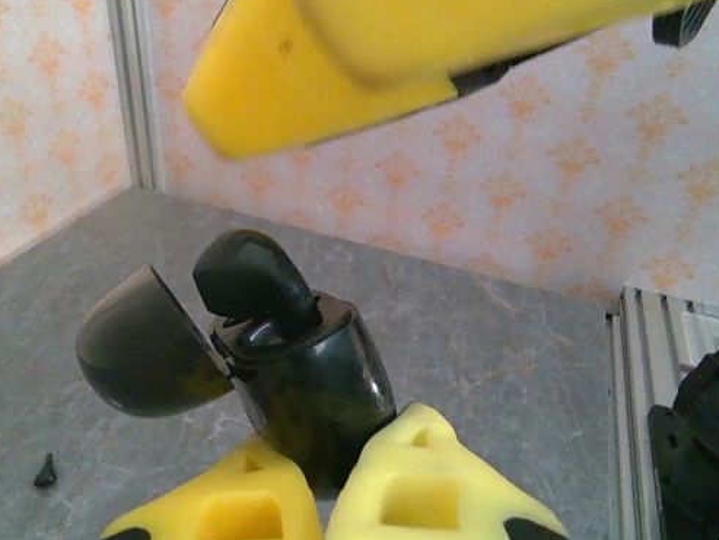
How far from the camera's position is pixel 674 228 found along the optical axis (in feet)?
2.313

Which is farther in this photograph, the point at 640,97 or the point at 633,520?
the point at 640,97

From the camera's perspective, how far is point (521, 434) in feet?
1.787

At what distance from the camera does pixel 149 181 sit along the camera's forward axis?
2.952 feet

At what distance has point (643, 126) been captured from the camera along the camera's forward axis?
0.657 meters

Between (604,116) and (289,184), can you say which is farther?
(289,184)

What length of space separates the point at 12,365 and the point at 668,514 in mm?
601

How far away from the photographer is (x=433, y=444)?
0.081m

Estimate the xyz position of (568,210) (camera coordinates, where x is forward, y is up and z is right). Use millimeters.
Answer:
(734, 75, 261)

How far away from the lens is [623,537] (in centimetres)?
46.9

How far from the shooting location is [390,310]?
2.228ft

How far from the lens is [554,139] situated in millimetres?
694

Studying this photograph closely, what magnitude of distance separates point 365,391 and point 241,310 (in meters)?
0.021

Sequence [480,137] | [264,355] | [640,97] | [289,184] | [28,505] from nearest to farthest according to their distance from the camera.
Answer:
[264,355]
[28,505]
[640,97]
[480,137]
[289,184]

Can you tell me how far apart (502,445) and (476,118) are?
1.274 ft

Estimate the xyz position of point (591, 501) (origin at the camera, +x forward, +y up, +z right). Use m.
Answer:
(0.492, -0.189, 0.190)

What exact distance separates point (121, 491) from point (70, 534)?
0.046 m

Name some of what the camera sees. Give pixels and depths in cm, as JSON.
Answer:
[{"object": "grey table", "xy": [518, 345], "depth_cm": 64.8}, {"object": "charging case", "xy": [312, 387], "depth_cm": 7.8}, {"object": "hinged lid", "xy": [140, 351], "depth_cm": 7.7}]
